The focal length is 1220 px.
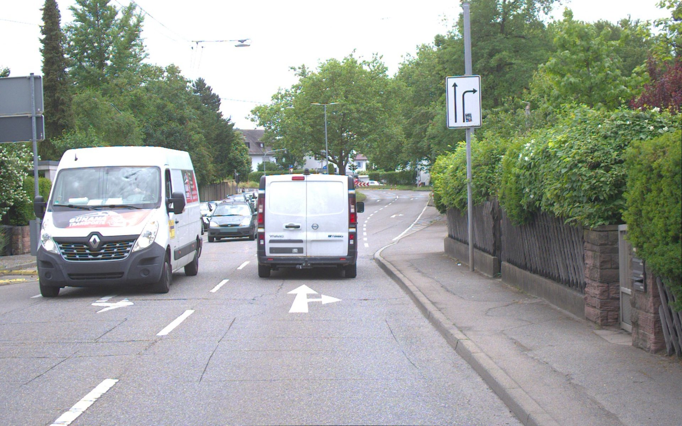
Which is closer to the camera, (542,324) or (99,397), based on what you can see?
(99,397)

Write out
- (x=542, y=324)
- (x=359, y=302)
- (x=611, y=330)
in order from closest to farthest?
(x=611, y=330)
(x=542, y=324)
(x=359, y=302)

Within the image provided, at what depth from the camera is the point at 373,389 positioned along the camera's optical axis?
9.38m

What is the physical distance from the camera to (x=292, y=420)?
8059mm

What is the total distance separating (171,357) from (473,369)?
114 inches

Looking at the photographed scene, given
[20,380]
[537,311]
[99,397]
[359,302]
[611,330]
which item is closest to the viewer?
[99,397]

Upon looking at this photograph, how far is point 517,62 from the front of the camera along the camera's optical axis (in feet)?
200

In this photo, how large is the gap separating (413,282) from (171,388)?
34.3 feet

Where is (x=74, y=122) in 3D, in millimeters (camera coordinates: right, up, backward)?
(-12083, 3906, -55581)

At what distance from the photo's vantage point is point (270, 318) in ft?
48.7

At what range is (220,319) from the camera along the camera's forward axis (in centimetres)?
1477

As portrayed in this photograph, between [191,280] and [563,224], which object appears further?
[191,280]

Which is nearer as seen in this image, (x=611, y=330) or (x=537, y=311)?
(x=611, y=330)

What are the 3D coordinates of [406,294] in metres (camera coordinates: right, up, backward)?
(1.01, -1.29, -18.26)

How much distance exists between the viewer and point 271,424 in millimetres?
8024

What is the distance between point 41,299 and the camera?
18.4m

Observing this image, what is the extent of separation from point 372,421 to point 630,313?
4705mm

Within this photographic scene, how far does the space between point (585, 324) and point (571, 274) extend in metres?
1.53

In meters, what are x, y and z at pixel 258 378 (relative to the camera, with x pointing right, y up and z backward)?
(-0.66, -1.39, -10.01)

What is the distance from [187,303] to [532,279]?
15.8ft

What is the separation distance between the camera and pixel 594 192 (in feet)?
40.4

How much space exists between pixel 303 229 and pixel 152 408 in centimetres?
1296

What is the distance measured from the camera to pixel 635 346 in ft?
35.9
